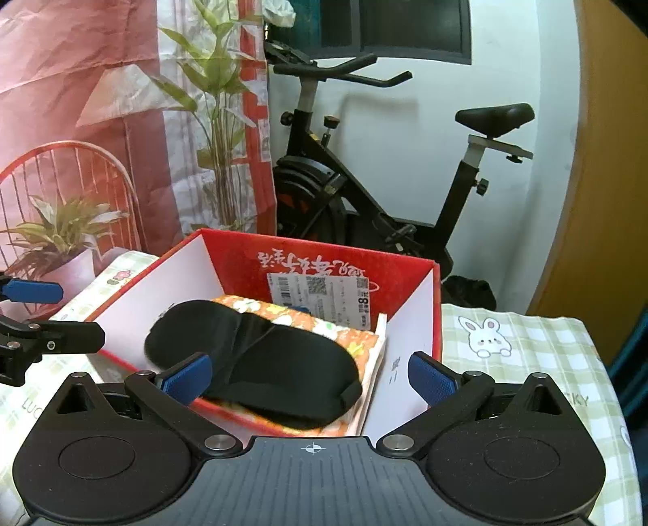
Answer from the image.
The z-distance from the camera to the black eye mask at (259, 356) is 26 centimetres.
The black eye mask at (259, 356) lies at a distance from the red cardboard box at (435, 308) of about 16 centimetres.
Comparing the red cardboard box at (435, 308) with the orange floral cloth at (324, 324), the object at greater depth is the orange floral cloth.
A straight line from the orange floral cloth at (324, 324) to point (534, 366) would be 31 centimetres long.
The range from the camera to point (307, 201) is 110 centimetres.
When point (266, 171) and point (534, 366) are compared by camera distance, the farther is point (266, 171).
